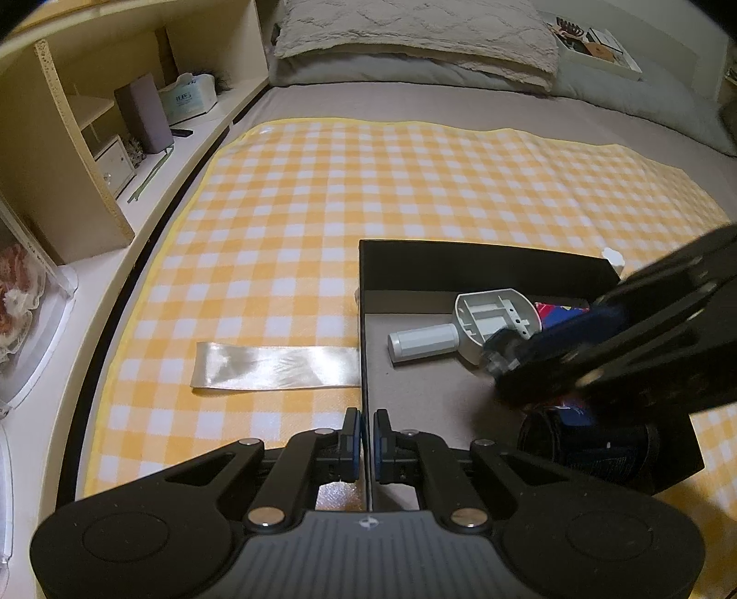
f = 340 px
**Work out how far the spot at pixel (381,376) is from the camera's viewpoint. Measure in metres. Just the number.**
0.229

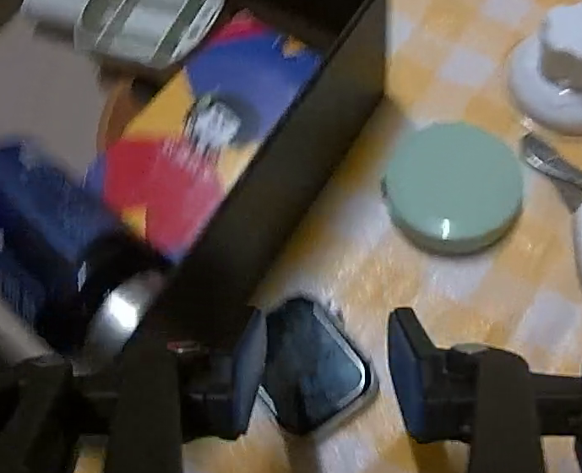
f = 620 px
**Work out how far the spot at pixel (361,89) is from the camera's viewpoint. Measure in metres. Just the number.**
0.219

